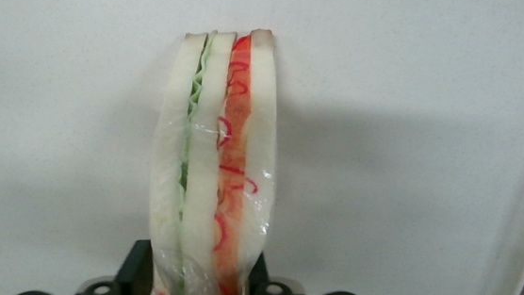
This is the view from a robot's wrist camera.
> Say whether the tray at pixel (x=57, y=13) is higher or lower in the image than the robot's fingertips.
higher
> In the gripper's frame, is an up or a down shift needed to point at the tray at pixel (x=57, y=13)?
up
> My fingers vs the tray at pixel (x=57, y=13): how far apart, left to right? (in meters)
0.08 to the left
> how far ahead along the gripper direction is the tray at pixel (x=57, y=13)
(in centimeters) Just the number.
5
